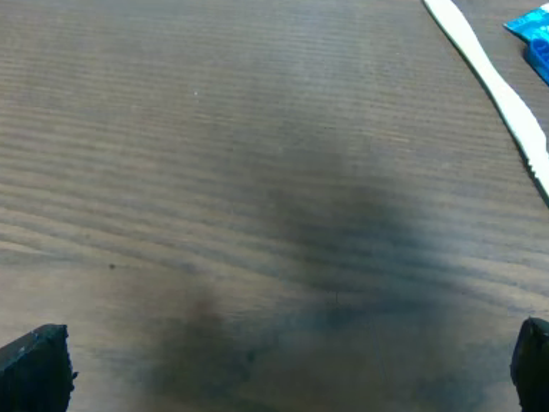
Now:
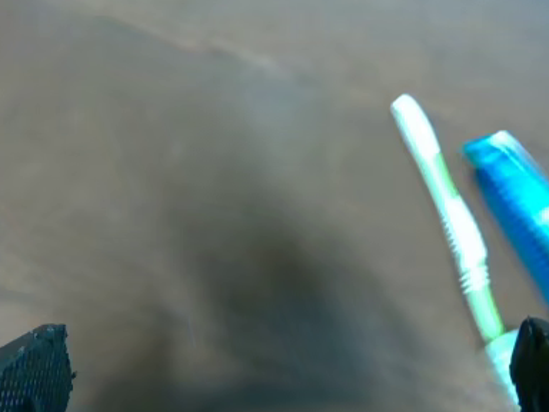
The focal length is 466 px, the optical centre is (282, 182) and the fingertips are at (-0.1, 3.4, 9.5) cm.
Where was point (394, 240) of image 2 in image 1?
[443, 139]
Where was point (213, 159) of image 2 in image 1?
[235, 91]
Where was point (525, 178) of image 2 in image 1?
out of view
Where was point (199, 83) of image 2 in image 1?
[209, 17]
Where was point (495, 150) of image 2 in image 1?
[542, 25]
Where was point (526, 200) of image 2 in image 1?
out of view
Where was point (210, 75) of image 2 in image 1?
[220, 6]
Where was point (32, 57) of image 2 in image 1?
[39, 27]
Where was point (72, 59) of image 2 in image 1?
[78, 20]
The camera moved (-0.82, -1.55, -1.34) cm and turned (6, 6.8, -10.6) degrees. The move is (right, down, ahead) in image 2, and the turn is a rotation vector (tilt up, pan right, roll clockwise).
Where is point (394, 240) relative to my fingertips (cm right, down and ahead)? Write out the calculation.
Same point in image 1: (443, 139)
Lens distortion: small
Corrected for the turn = (443, 139) rotated by (-6, -6.8, 10.6) degrees = (384, 213)
Disparity in y = 213 - 240 = -27 px
Pixels from centre = 213 - 182 = 31 px
Depth = (focal length * move down - pixels from centre * move ahead) / disparity = (466 * (-1.55) - 31 * (-1.34)) / (-27) = (-722.3 - (-41.54)) / (-27) = -680.76 / (-27) = 25.2 cm
Right of the camera = (x - centre x) * depth / focal length = (394 - 282) * 25.2 / 466 = 6.1 cm
Down from the camera = (y - centre y) * depth / focal length = (240 - 182) * 25.2 / 466 = 3.1 cm
From the fingertips = (right, down, depth) - fingertips = (6.1, 3.1, 25.2) - (-0.1, 3.4, 9.5) = (6.2, -0.3, 15.7) cm
Is that point where the fingertips would close? no
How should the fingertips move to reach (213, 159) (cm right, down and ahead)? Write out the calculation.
Same point in image 1: (235, 91)
Lens distortion: small
Corrected for the turn = (235, 91) rotated by (-6, -6.8, 10.6) degrees = (193, 127)
Disparity in y = 127 - 159 = -32 px
Pixels from centre = 127 - 182 = -55 px
Depth = (focal length * move down - pixels from centre * move ahead) / disparity = (466 * (-1.55) - (-55) * (-1.34)) / (-32) = (-722.3 - 73.7) / (-32) = -796 / (-32) = 24.9 cm
Right of the camera = (x - centre x) * depth / focal length = (213 - 282) * 24.9 / 466 = -3.7 cm
Down from the camera = (y - centre y) * depth / focal length = (159 - 182) * 24.9 / 466 = -1.2 cm
From the fingertips = (right, down, depth) - fingertips = (-3.7, -1.2, 24.9) - (-0.1, 3.4, 9.5) = (-3.6, -4.6, 15.4) cm
Is that point where the fingertips would close? no
